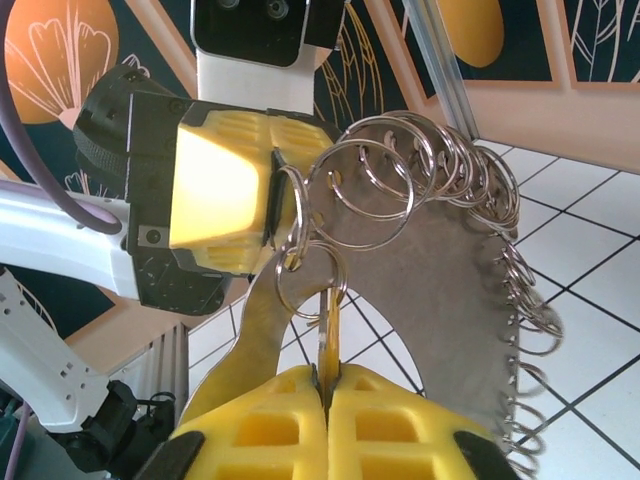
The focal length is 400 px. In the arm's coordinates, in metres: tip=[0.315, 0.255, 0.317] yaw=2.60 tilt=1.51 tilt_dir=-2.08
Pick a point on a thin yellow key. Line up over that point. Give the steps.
Thin yellow key: at (329, 324)
Spot straight below the gripper: below the image
Error right in the image ≈ 0.008 m
Error up in the image ≈ 0.004 m
Image right, in the arm's axes = (cos(yaw), sin(yaw)) = (cos(2.60), sin(2.60)) = (-0.857, 0.516)
Image up, in the arm's axes = (-sin(yaw), cos(yaw)) = (-0.516, -0.857)
Move = error right * image right + error up * image up = 0.008 * (-0.857, 0.516) + 0.004 * (-0.516, -0.857) = (-0.009, 0.001) m
New position = tip + move = (0.315, 0.255) + (-0.009, 0.001) = (0.306, 0.256) m
Length of the move = sqrt((-0.009)^2 + 0.001^2) = 0.009 m
Lined up before moving (within 0.02 m)? 0.009 < 0.02, so yes
